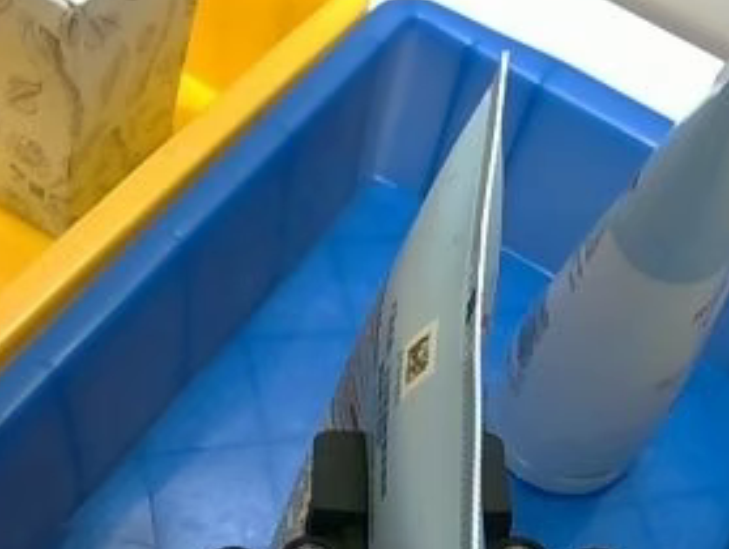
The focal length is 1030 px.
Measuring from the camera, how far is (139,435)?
0.272 m

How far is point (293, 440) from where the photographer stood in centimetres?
27.9

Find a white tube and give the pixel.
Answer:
(437, 427)

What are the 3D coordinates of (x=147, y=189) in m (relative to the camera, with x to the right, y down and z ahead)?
(-0.052, -0.020, 0.250)

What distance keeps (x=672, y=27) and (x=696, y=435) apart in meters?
0.197

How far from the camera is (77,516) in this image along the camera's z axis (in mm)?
258

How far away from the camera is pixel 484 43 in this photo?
0.301 metres

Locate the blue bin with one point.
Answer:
[155,516]

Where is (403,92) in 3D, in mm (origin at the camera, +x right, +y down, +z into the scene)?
(12, -54, 317)

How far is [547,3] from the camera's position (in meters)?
0.411

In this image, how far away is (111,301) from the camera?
233mm

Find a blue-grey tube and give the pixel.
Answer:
(688, 228)

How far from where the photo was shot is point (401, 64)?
0.311 meters

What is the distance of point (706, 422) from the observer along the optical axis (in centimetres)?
30.4
